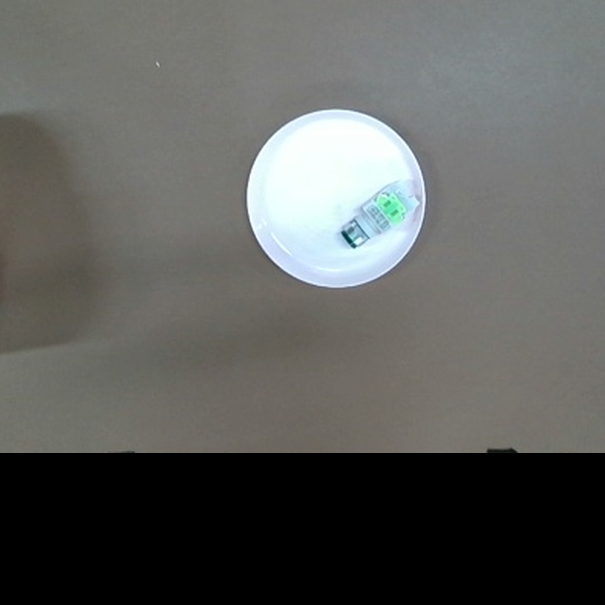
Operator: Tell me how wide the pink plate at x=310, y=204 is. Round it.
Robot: 7 in
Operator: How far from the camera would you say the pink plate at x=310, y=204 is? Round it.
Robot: 24 in
